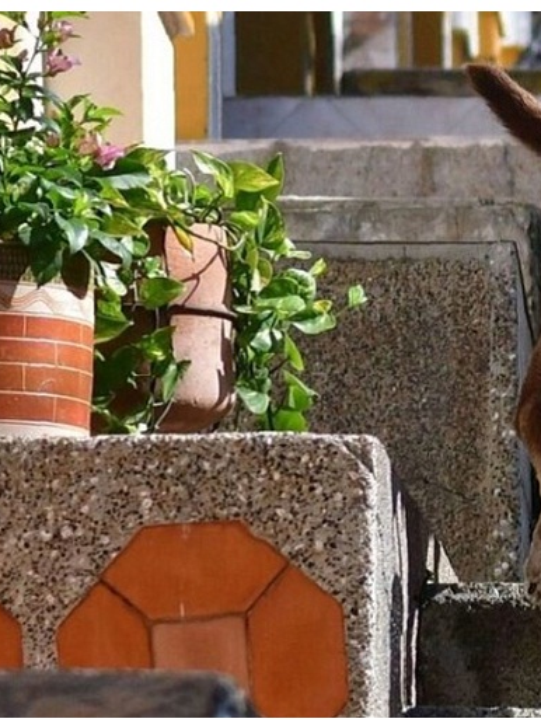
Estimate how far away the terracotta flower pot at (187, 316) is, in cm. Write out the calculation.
Edge pixels: (193, 226), (199, 432)
Actual size: about 35.4 cm
Size in the image = sqrt((199 - 193)^2 + (432 - 226)^2) = 206 px
Focal length: about 5250 px
Distance from the camera = focal length * actual size / size in the image = 5250 * 35.4 / 206 = 902.2 cm
